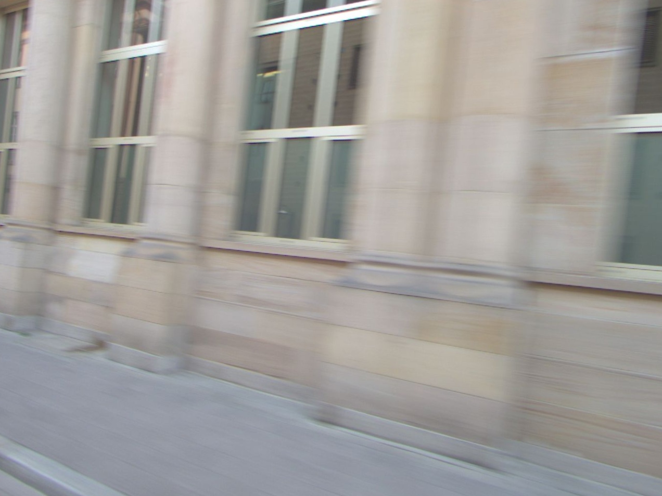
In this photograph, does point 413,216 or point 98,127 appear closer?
point 413,216

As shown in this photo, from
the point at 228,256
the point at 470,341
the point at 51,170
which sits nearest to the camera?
the point at 470,341

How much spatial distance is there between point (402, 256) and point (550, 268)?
125 centimetres

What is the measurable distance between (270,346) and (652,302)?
3445mm

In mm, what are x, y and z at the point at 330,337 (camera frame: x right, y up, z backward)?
(-14, -807, -4766)

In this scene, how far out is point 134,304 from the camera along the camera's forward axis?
5971mm

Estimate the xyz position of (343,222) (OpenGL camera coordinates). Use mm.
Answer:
(123, 263, -5639)

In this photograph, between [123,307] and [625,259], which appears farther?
[123,307]

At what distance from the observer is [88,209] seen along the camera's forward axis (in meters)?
7.86

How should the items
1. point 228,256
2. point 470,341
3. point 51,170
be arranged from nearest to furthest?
point 470,341
point 228,256
point 51,170

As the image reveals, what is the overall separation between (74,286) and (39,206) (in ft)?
4.55

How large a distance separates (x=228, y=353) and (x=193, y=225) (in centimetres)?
160

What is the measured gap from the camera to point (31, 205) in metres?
7.41

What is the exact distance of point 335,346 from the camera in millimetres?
4716

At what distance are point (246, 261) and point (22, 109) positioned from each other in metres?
4.57

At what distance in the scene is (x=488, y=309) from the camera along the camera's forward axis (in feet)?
13.7

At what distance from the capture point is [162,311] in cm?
576

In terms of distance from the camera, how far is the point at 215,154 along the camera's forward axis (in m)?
6.38

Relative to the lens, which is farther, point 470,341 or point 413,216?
point 413,216

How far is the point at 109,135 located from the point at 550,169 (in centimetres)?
686

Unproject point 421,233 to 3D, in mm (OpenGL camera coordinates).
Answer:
(799, 121, -4697)

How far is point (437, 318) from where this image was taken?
433 centimetres

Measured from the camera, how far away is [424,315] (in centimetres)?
438
